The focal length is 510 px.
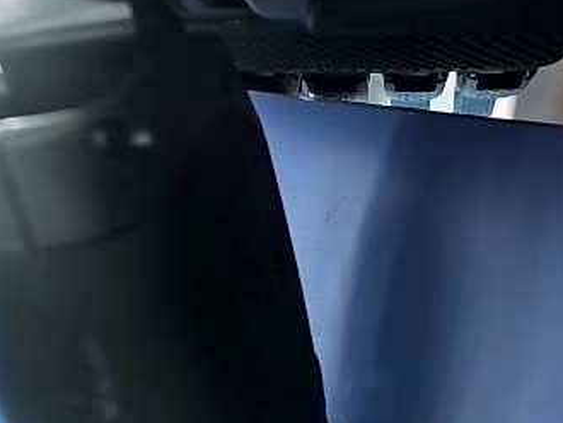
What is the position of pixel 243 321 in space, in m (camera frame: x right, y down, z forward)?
(-0.004, 0.013, 0.063)

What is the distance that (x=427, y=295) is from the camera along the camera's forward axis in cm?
10.9

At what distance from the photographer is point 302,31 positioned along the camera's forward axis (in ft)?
0.23

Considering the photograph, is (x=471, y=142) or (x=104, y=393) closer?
(x=104, y=393)

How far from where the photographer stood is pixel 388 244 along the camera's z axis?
110 millimetres

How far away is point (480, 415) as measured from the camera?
10.7cm

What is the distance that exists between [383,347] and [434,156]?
0.04 meters

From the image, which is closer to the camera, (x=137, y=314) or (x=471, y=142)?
(x=137, y=314)

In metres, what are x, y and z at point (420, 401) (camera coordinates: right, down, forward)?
(0.030, 0.042, 0.109)

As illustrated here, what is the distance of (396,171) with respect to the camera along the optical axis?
10.8 centimetres

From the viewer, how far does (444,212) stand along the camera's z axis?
107 millimetres

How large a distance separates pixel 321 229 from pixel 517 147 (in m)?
0.05

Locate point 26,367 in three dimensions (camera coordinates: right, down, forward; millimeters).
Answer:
(-25, 16, 58)

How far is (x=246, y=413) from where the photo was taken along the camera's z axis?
0.06m

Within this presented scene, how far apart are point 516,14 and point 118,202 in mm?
51

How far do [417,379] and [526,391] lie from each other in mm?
24

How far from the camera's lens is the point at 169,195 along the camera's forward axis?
0.177 feet

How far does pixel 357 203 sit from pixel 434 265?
2.2 centimetres

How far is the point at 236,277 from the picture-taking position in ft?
0.20

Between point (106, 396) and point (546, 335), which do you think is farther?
point (546, 335)
